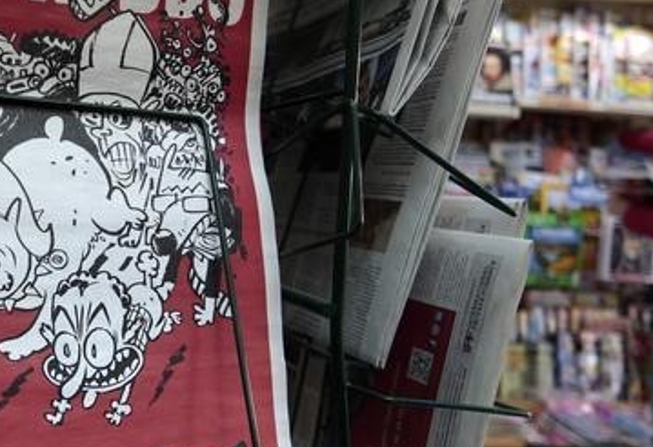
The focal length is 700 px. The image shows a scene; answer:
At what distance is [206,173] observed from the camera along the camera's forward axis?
1.32 feet

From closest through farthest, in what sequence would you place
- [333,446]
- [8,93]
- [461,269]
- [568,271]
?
1. [8,93]
2. [461,269]
3. [333,446]
4. [568,271]

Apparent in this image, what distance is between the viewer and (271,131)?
63 centimetres

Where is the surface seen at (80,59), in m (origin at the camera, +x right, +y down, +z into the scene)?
(-0.14, -0.09, 0.38)

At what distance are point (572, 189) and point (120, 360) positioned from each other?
2.21 m

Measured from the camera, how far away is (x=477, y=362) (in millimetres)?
454

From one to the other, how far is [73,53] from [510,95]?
1.96 metres

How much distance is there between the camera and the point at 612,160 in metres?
2.48

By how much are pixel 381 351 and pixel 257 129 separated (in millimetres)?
158

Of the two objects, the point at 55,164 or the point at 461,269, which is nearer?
the point at 55,164

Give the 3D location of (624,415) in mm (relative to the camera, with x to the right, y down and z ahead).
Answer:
(947, 625, 2331)

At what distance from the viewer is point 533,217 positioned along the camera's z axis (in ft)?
7.63

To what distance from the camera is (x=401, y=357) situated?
52 centimetres

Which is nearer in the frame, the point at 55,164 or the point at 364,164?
the point at 55,164

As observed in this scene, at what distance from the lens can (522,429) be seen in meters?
2.18

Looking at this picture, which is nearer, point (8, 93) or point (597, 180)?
point (8, 93)

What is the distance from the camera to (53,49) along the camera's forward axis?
1.23ft

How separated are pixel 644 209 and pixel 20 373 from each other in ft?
6.04

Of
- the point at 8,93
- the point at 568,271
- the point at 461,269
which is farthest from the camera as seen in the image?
the point at 568,271

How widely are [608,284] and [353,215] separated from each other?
2.35m

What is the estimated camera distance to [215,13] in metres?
0.42

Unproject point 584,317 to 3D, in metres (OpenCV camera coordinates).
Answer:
(0.87, 0.33, 2.48)

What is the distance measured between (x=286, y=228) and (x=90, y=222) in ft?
0.91
